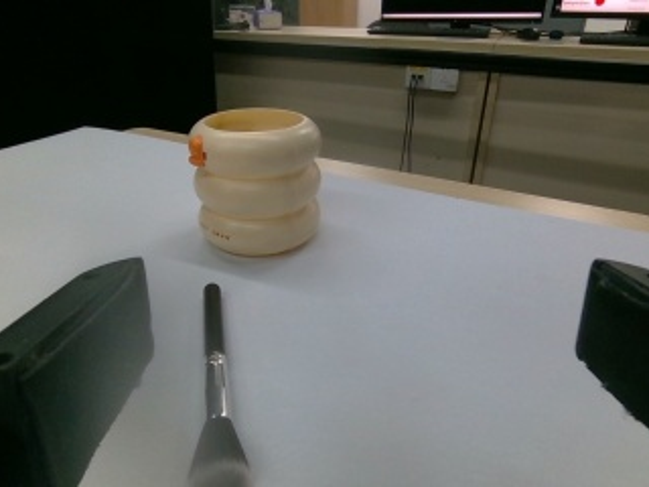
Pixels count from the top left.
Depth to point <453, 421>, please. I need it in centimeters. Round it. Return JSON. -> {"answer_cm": 22}
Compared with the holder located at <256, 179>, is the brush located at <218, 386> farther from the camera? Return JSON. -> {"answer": false}
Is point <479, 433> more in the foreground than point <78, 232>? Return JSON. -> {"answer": true}
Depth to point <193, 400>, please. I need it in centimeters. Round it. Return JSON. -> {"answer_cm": 23}
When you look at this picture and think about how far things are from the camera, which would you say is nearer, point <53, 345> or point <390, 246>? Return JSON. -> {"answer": "point <53, 345>"}
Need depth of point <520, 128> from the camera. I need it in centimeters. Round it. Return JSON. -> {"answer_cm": 144}
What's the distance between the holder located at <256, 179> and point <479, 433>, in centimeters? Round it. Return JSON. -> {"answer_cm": 21}
